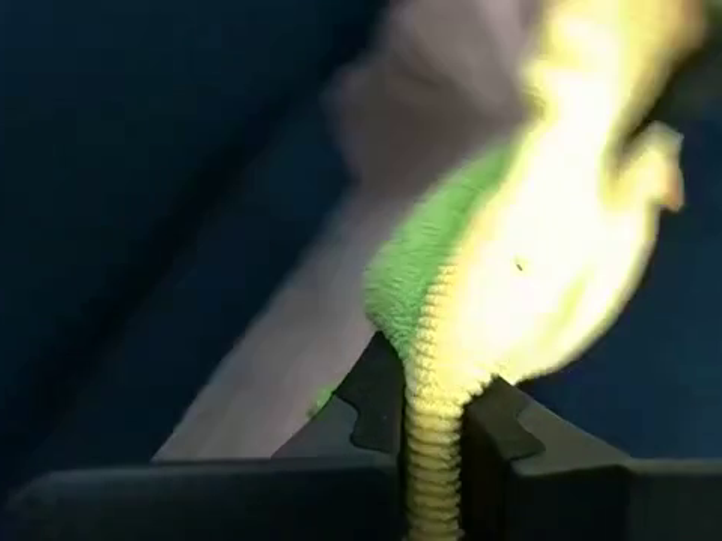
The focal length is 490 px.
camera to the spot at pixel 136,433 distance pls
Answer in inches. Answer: 10.3 inches
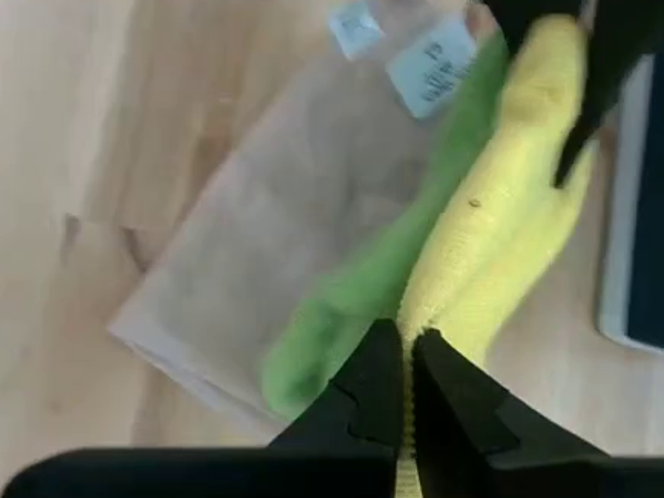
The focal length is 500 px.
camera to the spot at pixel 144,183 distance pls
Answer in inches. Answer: 8.9 inches
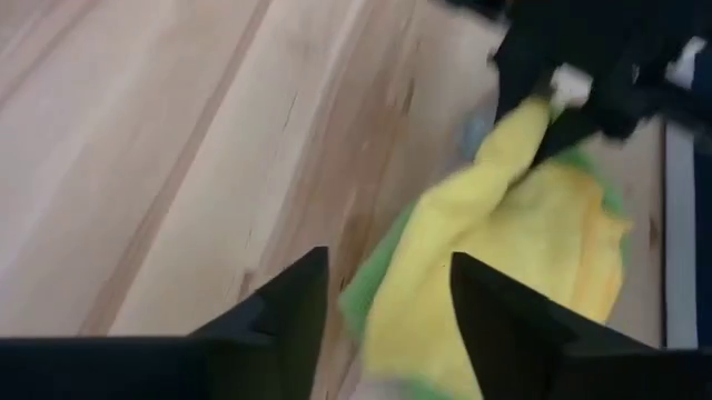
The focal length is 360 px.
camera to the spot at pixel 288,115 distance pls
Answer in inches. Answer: 8.2 inches
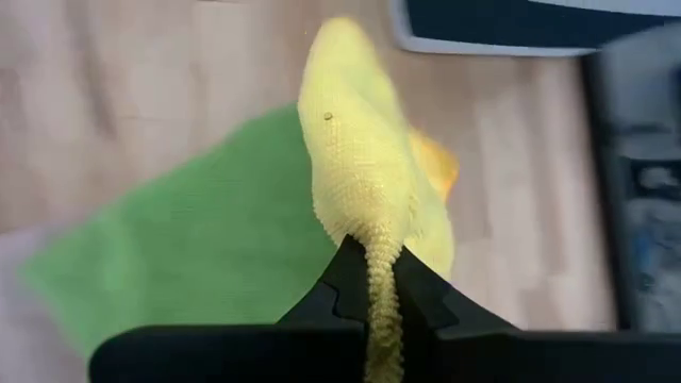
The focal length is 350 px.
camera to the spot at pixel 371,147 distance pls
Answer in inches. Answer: 4.4 inches
